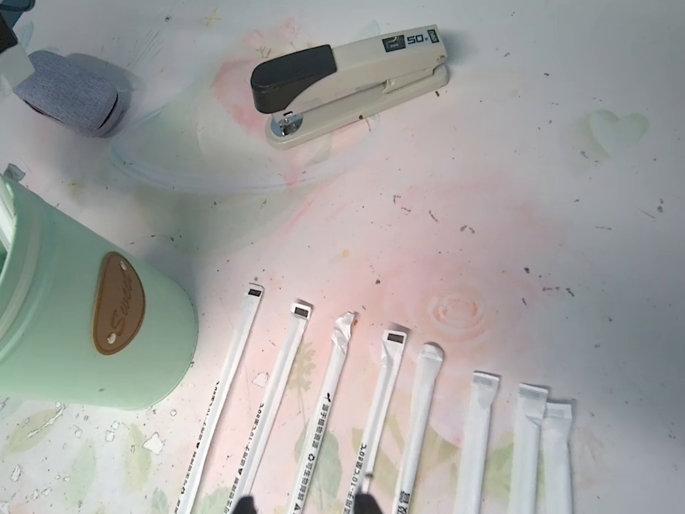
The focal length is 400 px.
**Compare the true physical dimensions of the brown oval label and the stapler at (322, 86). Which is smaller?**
the brown oval label

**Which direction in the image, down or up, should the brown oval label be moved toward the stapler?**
up

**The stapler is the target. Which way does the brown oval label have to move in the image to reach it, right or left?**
right

